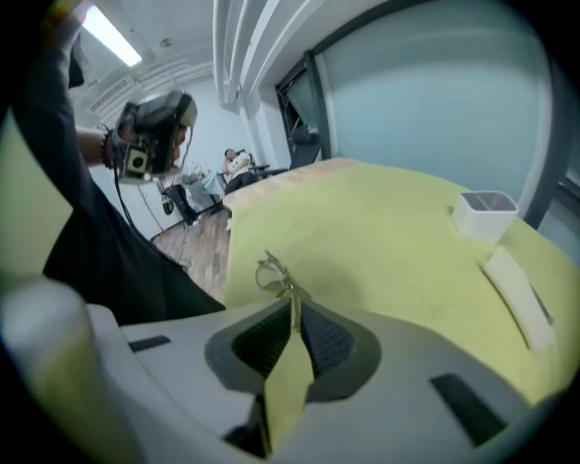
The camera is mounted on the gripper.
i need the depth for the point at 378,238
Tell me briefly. 23.0 centimeters or so.
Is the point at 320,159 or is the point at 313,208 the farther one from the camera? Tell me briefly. The more distant is the point at 320,159.
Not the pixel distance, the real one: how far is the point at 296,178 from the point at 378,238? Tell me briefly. I get 47.9 centimeters.
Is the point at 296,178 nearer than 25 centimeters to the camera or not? No
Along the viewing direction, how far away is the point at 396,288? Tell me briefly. It's 15.4 centimeters away.
